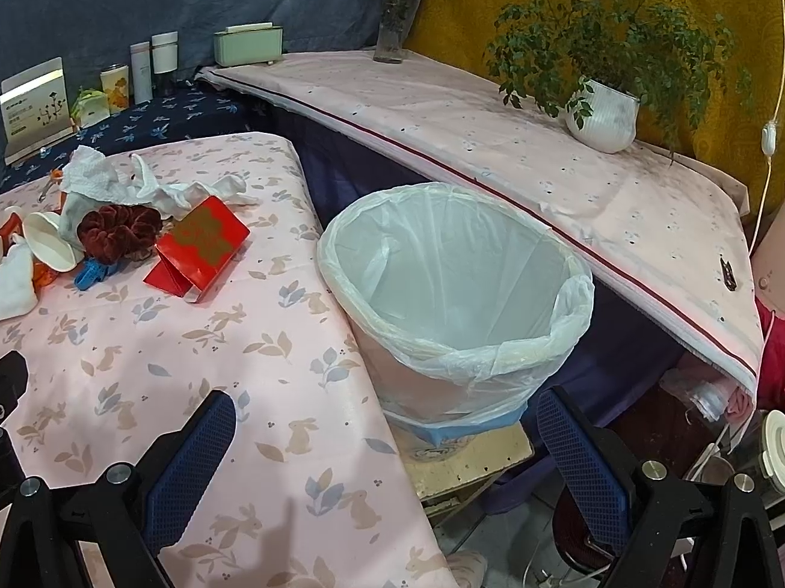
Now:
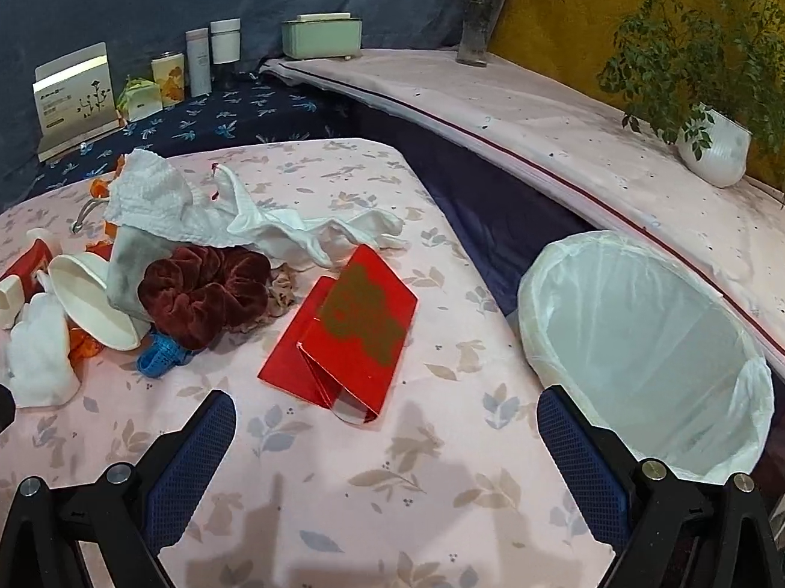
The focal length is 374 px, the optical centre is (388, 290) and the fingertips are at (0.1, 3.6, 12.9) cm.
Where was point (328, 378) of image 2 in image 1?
[180, 275]
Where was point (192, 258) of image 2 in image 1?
[110, 211]
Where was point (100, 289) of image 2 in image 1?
[55, 233]
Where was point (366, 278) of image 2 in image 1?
[210, 214]
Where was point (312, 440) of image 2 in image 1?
[167, 313]
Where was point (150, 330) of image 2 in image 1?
[83, 258]
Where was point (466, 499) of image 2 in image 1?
[252, 349]
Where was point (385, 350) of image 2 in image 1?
[214, 257]
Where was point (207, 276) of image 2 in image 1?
[119, 222]
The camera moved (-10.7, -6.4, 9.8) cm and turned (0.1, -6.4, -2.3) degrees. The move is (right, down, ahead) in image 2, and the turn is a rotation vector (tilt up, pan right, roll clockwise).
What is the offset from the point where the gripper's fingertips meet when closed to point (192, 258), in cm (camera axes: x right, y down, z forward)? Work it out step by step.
In image 1: (110, 211)
Lens distortion: too large to triangulate
Depth by eye ≈ 19.8 cm
Right of the camera ≈ -11.5 cm
Down from the camera ≈ -1.8 cm
From the fingertips = (right, down, depth) − fingertips = (-11.5, -1.8, 19.8) − (0.1, 3.6, 12.9) = (-11.6, -5.4, 6.9) cm
Is that point where the fingertips would close? no
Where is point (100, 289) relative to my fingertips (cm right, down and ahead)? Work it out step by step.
In image 1: (55, 233)
Lens distortion: too large to triangulate
Depth by eye ≈ 16.4 cm
Right of the camera ≈ -16.2 cm
Down from the camera ≈ 0.0 cm
From the fingertips = (right, down, depth) − fingertips = (-16.2, 0.0, 16.4) − (0.1, 3.6, 12.9) = (-16.3, -3.6, 3.5) cm
Is that point where the fingertips would close? no
